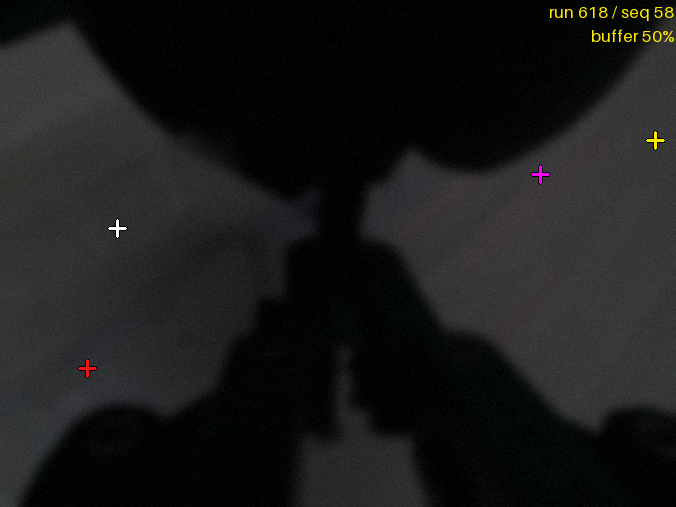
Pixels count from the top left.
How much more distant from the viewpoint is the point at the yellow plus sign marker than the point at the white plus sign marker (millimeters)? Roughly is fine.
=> The point at the yellow plus sign marker sits 122 millimeters further back.
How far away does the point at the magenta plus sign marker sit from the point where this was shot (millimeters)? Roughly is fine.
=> Depth: 291 millimeters.
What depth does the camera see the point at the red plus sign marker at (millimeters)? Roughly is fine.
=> 132 millimeters or so.
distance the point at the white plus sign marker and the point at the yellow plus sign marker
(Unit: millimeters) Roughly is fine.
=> I get 330 millimeters.
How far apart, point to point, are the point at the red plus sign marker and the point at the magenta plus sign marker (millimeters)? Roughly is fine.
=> Roughly 268 millimeters.
